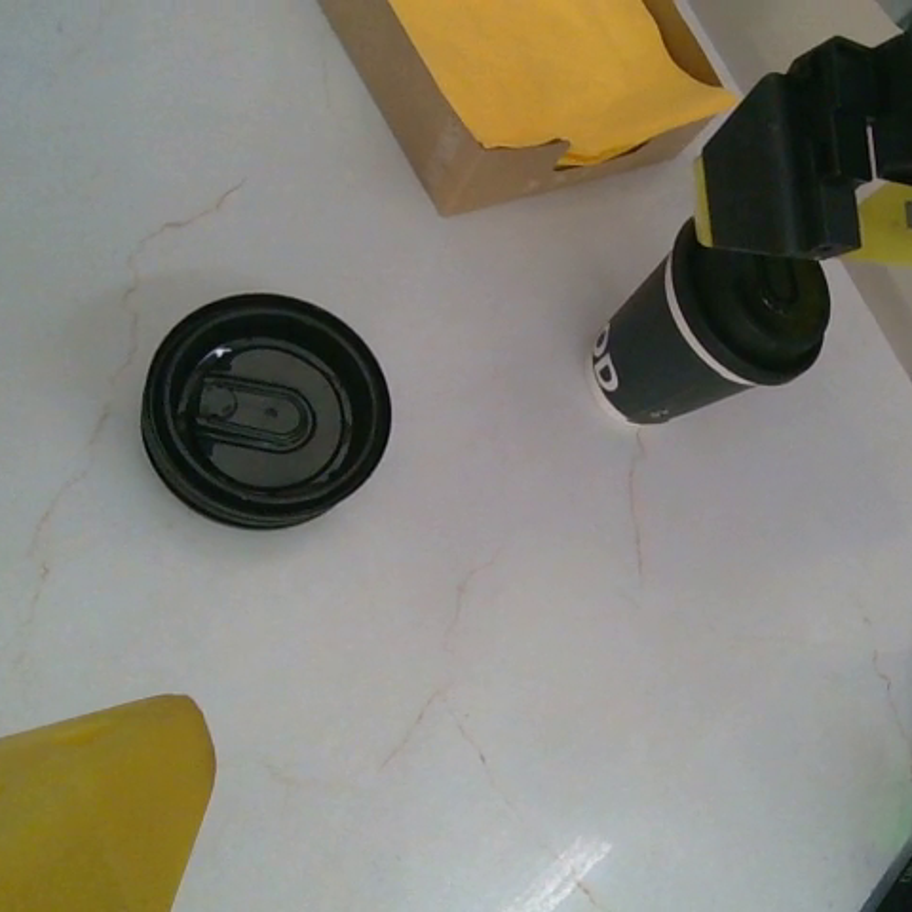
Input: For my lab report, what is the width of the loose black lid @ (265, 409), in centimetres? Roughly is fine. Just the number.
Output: 9
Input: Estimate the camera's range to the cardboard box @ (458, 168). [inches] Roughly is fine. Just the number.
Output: 15
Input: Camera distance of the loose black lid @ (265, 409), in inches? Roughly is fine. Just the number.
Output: 12
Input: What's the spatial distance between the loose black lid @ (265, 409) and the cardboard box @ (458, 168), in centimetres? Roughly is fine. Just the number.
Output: 17
